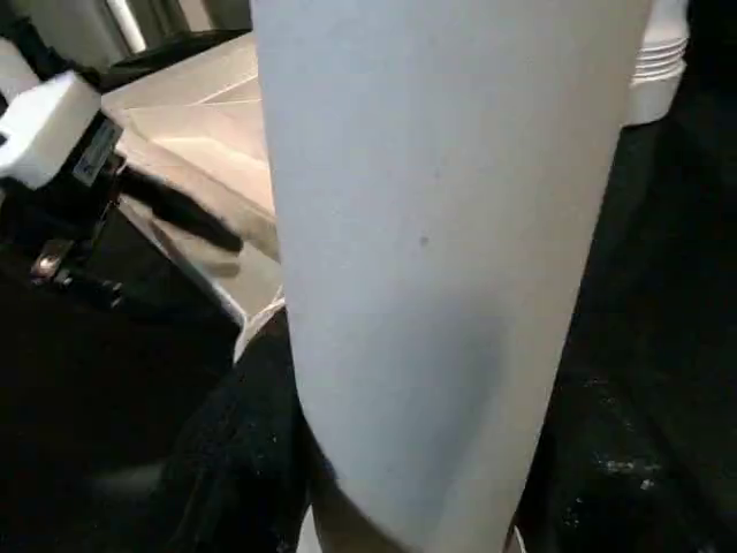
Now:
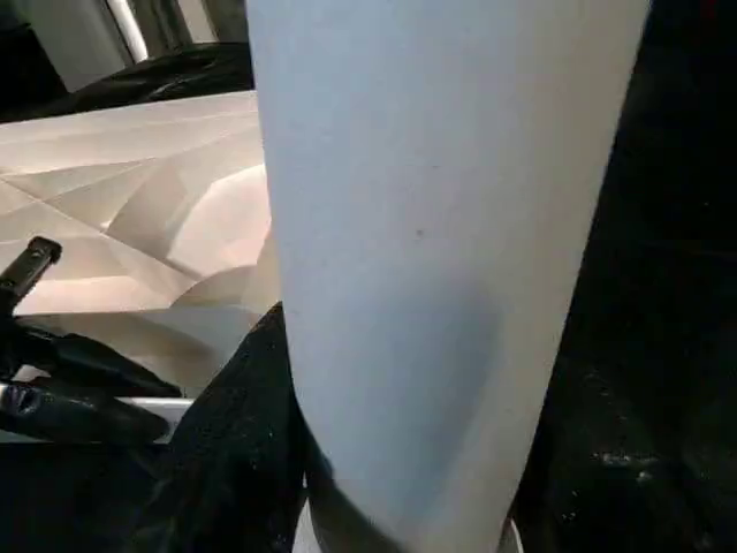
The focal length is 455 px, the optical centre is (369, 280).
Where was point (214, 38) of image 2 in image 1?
[212, 26]
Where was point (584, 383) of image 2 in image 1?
on the gripper
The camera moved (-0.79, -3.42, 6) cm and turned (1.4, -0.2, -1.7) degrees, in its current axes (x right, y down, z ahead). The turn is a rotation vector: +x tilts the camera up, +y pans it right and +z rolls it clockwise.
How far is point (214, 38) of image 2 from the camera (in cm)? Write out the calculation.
Same point in image 1: (212, 26)
Lens distortion: small
With the camera's turn undone = (212, 26) rotated by (-1.4, 0.2, 1.7) degrees = (223, 36)
Parallax in x = 223 − 214 = 9 px, too small to triangulate
Estimated depth ≈ 79.5 cm
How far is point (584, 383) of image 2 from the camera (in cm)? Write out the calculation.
Same point in image 1: it moves with the camera, so can't triangulate
Estimated depth ≈ 7.0 cm
